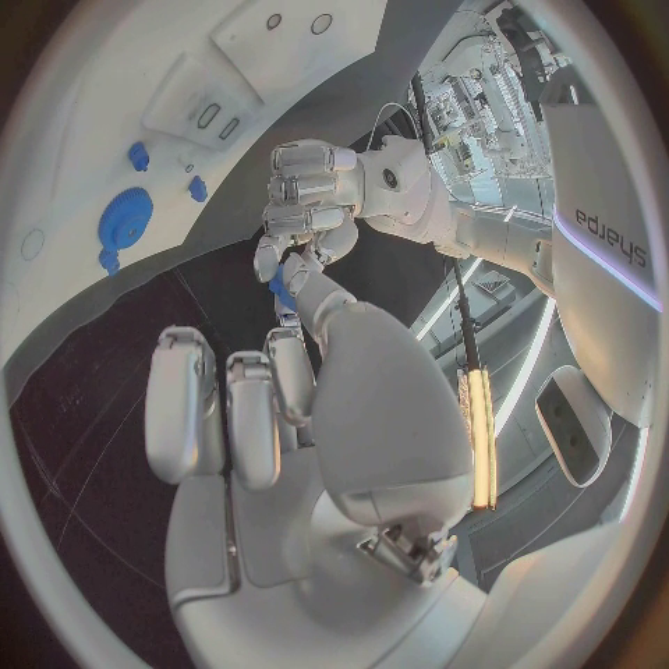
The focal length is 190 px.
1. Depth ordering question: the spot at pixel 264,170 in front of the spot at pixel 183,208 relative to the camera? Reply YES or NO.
NO
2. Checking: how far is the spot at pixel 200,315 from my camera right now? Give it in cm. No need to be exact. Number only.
74
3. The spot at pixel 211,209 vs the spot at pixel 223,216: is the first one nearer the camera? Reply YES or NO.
YES
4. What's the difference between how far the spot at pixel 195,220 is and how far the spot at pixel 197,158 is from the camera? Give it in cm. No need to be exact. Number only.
11
